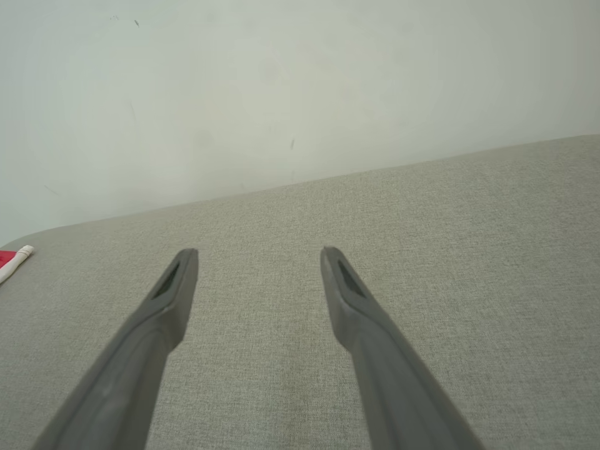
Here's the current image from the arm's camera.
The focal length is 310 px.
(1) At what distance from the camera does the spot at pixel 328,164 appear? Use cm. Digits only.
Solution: 54.7
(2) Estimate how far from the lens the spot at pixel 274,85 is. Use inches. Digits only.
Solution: 18.4
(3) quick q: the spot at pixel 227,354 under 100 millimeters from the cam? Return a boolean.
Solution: False
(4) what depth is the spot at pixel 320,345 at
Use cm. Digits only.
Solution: 21.7
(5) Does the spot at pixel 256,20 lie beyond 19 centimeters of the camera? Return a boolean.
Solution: True
